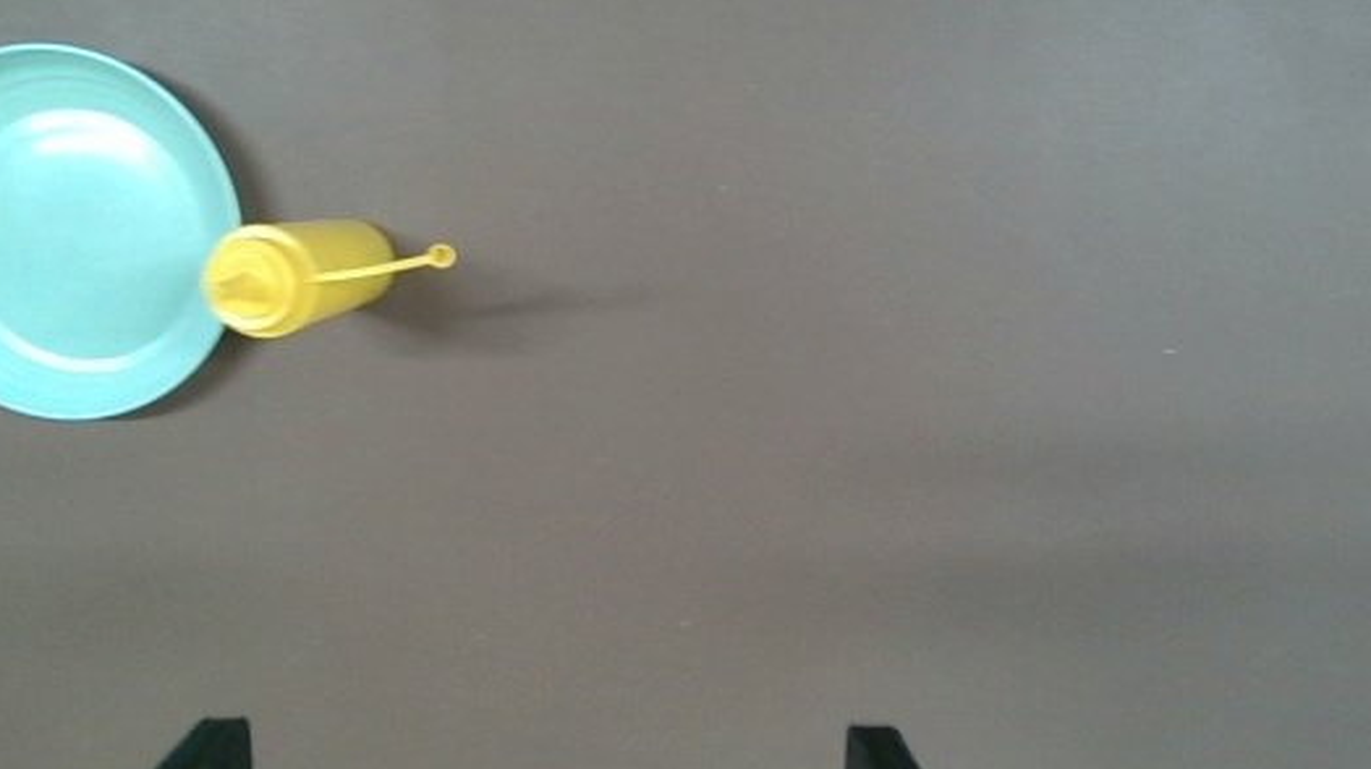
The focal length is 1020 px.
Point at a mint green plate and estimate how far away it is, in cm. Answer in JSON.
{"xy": [51, 197], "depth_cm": 54.9}
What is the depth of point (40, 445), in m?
0.580
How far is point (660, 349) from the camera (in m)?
0.563
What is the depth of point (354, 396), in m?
0.572
